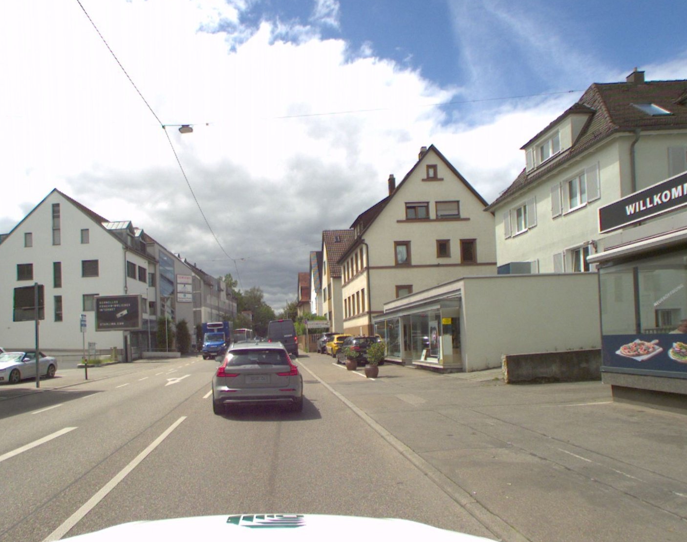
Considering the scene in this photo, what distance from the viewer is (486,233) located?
33435 millimetres

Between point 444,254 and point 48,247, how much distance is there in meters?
35.4

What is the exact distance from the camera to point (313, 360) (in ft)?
97.7

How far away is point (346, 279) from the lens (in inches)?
1555

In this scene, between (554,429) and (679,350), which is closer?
(554,429)

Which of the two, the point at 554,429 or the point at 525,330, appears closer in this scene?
the point at 554,429

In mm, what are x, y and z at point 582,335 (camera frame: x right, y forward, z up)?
(7470, 16768, -2165)

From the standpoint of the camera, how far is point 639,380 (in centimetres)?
910

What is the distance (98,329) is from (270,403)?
31.6 m

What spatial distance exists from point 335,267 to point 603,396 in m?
38.4

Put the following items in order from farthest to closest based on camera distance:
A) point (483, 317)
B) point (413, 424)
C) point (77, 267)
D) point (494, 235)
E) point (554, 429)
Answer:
point (77, 267) → point (494, 235) → point (483, 317) → point (413, 424) → point (554, 429)

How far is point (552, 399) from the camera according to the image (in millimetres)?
10292

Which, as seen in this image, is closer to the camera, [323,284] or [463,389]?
[463,389]

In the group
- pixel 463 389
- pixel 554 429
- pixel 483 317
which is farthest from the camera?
pixel 483 317

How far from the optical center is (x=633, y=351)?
9.22 m

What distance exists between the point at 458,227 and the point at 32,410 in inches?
1101

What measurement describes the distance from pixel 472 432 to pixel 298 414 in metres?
3.55

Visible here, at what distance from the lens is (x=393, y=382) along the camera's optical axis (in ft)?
47.8

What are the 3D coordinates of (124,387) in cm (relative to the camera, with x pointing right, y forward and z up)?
(-769, 1519, -396)

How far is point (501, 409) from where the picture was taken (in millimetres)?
9126

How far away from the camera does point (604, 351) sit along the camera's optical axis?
10032 millimetres

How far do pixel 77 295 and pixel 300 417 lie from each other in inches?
1597

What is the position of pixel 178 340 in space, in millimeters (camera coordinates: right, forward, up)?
(-18334, 49390, -7486)
